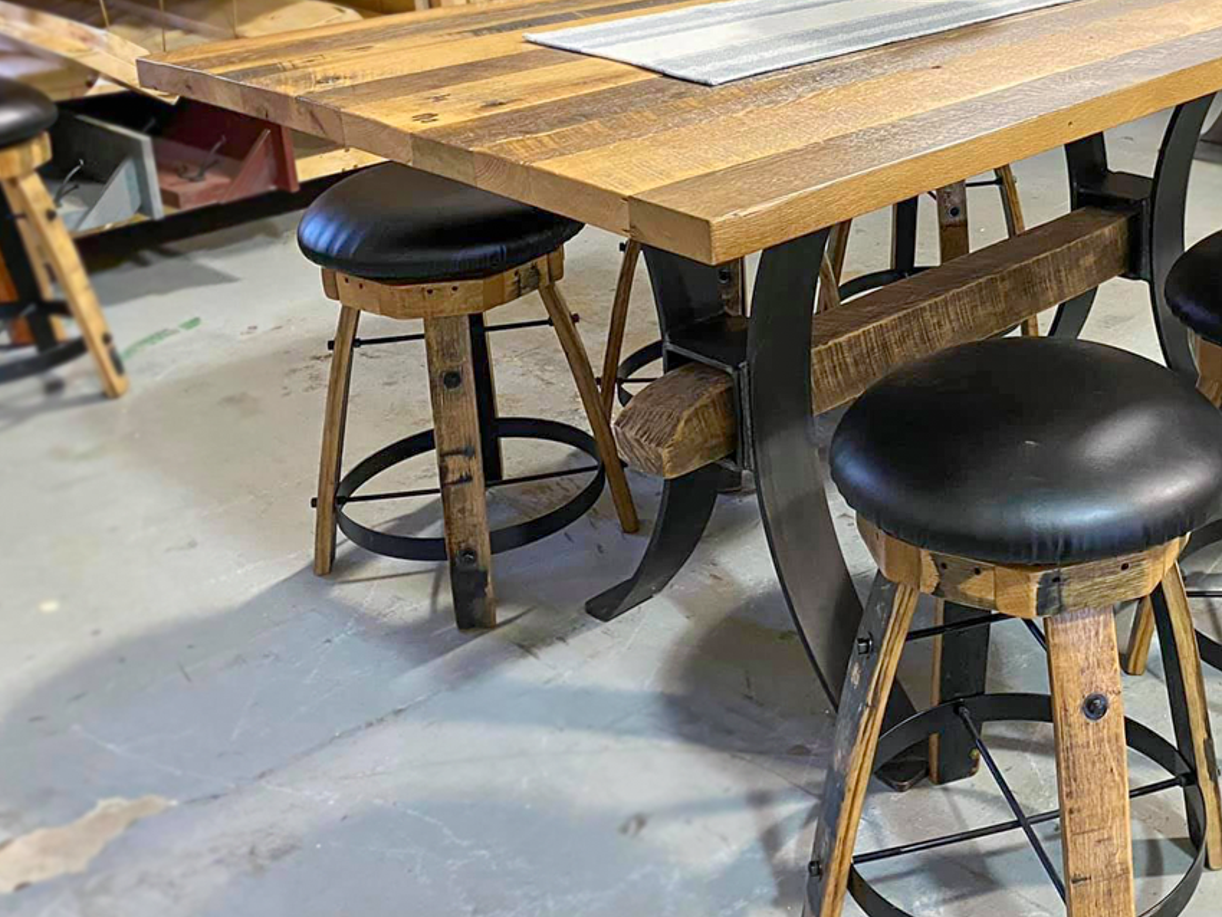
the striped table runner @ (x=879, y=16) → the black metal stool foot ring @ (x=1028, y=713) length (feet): 3
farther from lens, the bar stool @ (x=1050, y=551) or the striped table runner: striped table runner
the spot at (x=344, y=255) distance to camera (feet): 7
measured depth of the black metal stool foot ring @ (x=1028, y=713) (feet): 7
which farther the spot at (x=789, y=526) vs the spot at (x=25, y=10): spot at (x=789, y=526)
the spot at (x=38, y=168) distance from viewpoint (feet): 6
